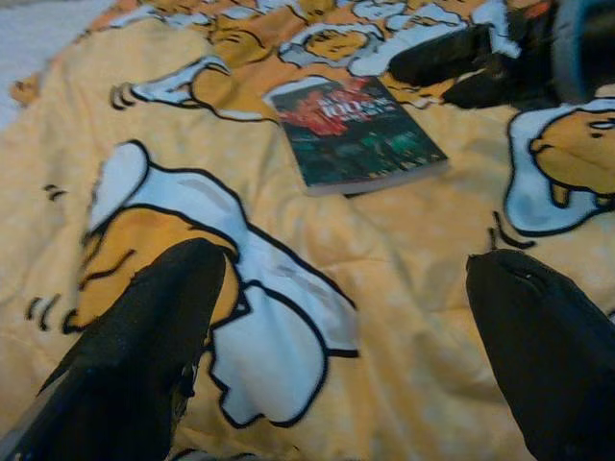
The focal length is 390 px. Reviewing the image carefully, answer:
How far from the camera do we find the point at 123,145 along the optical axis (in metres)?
0.397

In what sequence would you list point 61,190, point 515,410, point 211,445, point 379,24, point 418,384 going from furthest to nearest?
point 379,24 > point 61,190 > point 211,445 > point 418,384 > point 515,410

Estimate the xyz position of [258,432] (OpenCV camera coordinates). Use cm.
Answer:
(-4.2, 15.7, 30.5)

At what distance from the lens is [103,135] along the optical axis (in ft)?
1.445

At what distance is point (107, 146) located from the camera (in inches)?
16.69

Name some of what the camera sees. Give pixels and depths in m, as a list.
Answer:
- book (356, 134): 0.418 m

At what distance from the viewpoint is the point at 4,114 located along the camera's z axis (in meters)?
0.591

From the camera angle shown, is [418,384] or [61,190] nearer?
[418,384]

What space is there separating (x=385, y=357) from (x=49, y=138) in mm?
435

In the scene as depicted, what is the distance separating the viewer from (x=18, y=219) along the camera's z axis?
0.373 m

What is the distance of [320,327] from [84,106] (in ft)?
1.306

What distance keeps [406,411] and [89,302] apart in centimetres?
25.3

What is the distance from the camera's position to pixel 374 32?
26.16 inches

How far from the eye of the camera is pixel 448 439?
0.267 m

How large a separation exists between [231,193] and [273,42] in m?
0.429

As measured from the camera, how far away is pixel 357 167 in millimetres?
377

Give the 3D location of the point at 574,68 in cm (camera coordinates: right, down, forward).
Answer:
(14.6, -9.1, 21.9)

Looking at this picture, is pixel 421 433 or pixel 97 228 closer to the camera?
pixel 421 433
